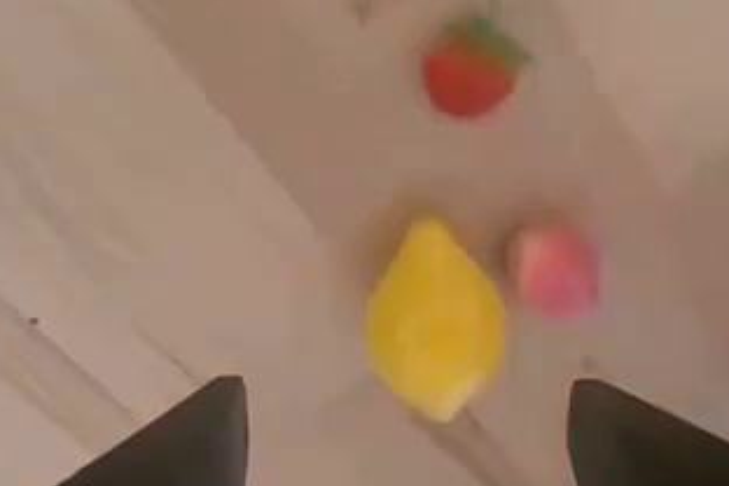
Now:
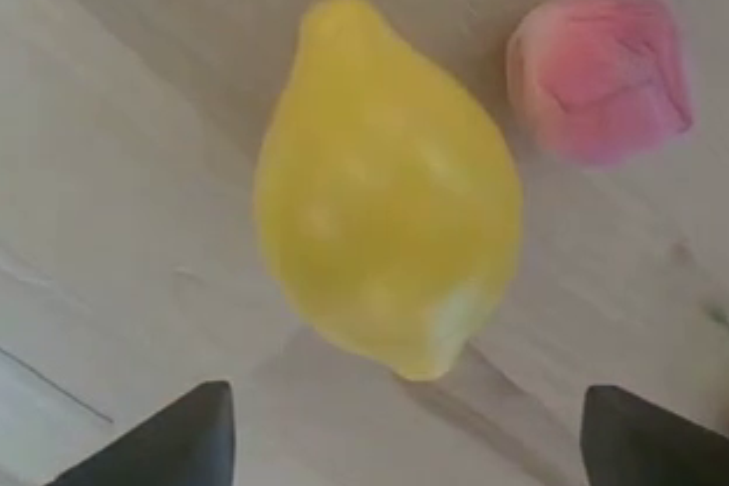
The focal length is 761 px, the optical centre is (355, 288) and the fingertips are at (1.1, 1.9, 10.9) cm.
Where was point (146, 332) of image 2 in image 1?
[266, 369]
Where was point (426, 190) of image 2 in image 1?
[466, 331]
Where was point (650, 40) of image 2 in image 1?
[583, 265]
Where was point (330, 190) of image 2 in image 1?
[412, 317]
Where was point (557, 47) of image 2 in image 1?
[537, 259]
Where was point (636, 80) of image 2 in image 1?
[574, 281]
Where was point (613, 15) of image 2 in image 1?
[567, 247]
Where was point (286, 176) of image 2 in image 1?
[389, 306]
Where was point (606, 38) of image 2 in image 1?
[562, 259]
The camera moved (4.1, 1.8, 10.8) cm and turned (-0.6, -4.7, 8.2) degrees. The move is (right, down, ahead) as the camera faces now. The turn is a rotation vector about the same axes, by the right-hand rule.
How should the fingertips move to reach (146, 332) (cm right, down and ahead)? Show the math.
Match in image 1: (266, 369)
Lens distortion: small
Corrected for the turn = (266, 369) rotated by (0.6, 4.7, -8.2) degrees = (340, 368)
Shift in x = 340 − 146 = 194 px
Pixels from centre = 340 − 355 = -15 px
Depth = (focal length × move right − pixels from centre × move ahead) ÷ shift = (761 × 4.1 − (-15) × 10.8) ÷ 194 = (3120.1 − (-162)) ÷ 194 = 3282.1 ÷ 194 = 16.9 cm
Right of the camera = (x − centre x) × depth ÷ focal length = (146 − 355) × 16.9 ÷ 761 = -4.6 cm
Down from the camera = (y − centre y) × depth ÷ focal length = (332 − 288) × 16.9 ÷ 761 = 1.0 cm
Offset = (right, down, depth) − fingertips = (-4.6, 1.0, 16.9) − (1.1, 1.9, 10.9) = (-5.7, -0.9, 6.0) cm
Would the fingertips close on that exact spot? no
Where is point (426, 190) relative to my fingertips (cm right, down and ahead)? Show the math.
Match in image 1: (466, 331)
Lens distortion: small
Corrected for the turn = (466, 331) rotated by (0.6, 4.7, -8.2) degrees = (535, 303)
Shift in y = 303 − 190 = 113 px
Pixels from centre = 303 − 288 = 15 px
Depth = (focal length × move down − pixels from centre × move ahead) ÷ shift = (761 × 1.8 − 15 × 10.8) ÷ 113 = (1369.8 − 162) ÷ 113 = 1207.8 ÷ 113 = 10.7 cm
Right of the camera = (x − centre x) × depth ÷ focal length = (426 − 355) × 10.7 ÷ 761 = 1.0 cm
Down from the camera = (y − centre y) × depth ÷ focal length = (190 − 288) × 10.7 ÷ 761 = -1.4 cm
Offset = (right, down, depth) − fingertips = (1.0, -1.4, 10.7) − (1.1, 1.9, 10.9) = (-0.1, -3.3, -0.2) cm
Would the fingertips close on that exact spot? no
